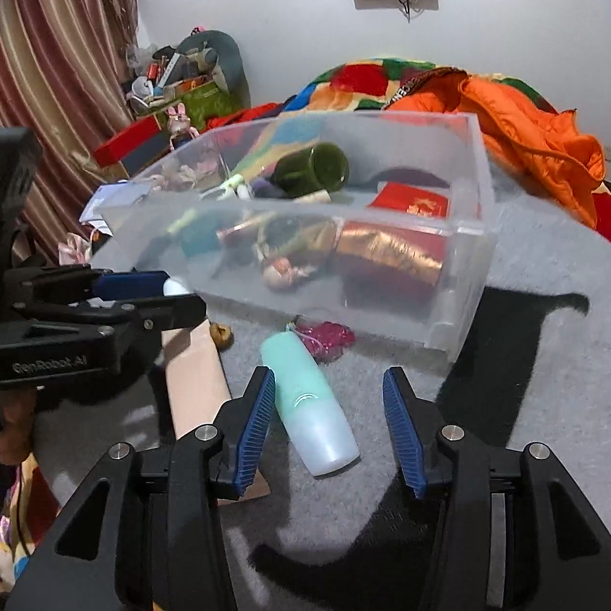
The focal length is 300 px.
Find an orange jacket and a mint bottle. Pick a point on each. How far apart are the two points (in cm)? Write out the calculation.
Orange jacket: at (551, 139), depth: about 31.1 cm
Mint bottle: at (308, 402), depth: about 11.4 cm
Offset across the image: about 45.4 cm
Depth offset = 31.1 - 11.4 = 19.7 cm
Distance = sqrt(offset across the image^2 + depth offset^2) = sqrt(45.4^2 + 19.7^2) = 49.5 cm
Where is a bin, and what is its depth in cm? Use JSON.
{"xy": [283, 213], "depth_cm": 11.1}
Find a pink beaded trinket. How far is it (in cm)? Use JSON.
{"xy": [325, 336], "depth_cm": 15.0}
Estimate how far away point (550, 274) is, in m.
0.152
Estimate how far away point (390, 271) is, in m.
0.113
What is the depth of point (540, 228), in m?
0.179
